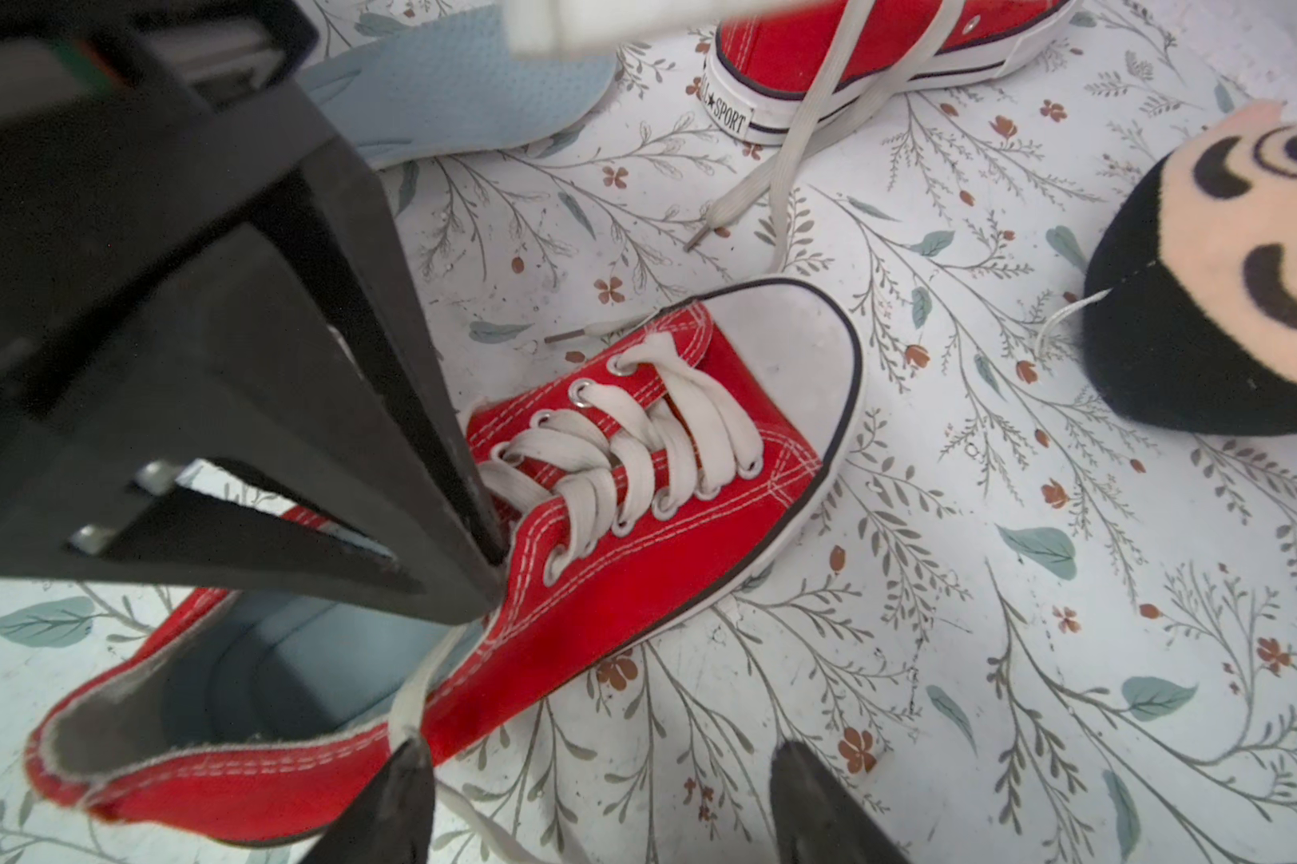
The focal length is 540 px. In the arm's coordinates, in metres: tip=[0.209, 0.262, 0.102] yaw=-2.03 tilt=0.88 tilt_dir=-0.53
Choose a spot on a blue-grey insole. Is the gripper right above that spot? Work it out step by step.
Blue-grey insole: at (431, 91)
Spot straight below the gripper: (582, 750)
Offset right in the picture ≈ -0.082 m
Offset up in the picture ≈ 0.270 m
Picture right, in the arm's axes = (cos(yaw), sin(yaw)) = (cos(-2.03), sin(-2.03)) = (-0.443, -0.896)
Picture up, in the arm's axes = (-sin(yaw), cos(yaw)) = (0.896, -0.443)
Move = offset right * picture right + offset up * picture up = -0.082 * (-0.443, -0.896) + 0.270 * (0.896, -0.443) = (0.278, -0.046) m
New position = tip + move = (0.209, 0.262) + (0.278, -0.046) = (0.487, 0.216) m
Distance to move = sqrt(0.278^2 + (-0.046)^2) = 0.282 m
Lined up (within 0.02 m)? 0.282 >= 0.02, so no
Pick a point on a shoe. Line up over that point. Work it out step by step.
Shoe: at (660, 467)
Spot straight below the gripper: (582, 750)
Offset right in the picture ≈ 0.017 m
Offset up in the picture ≈ 0.069 m
Picture right, in the arm's axes = (cos(yaw), sin(yaw)) = (cos(-2.03), sin(-2.03)) = (-0.443, -0.896)
Picture up, in the arm's axes = (-sin(yaw), cos(yaw)) = (0.896, -0.443)
Move = offset right * picture right + offset up * picture up = 0.017 * (-0.443, -0.896) + 0.069 * (0.896, -0.443) = (0.054, -0.046) m
New position = tip + move = (0.209, 0.262) + (0.054, -0.046) = (0.263, 0.216) m
Distance to move = sqrt(0.054^2 + (-0.046)^2) = 0.071 m
Lined up already (within 0.02 m)? 0.071 >= 0.02, so no
